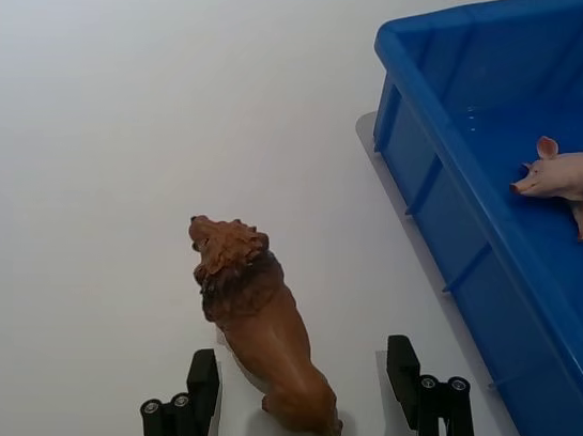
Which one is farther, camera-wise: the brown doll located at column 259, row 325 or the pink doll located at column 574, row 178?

The pink doll

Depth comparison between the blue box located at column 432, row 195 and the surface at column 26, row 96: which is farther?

The surface at column 26, row 96

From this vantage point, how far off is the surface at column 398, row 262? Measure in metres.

0.216 m

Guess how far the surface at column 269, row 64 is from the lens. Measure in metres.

0.290 m

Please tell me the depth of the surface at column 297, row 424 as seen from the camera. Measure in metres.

0.141 m

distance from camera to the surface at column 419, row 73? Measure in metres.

0.182 m

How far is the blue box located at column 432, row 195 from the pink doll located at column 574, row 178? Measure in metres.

0.075 m

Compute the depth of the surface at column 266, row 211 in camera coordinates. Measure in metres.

0.227 m

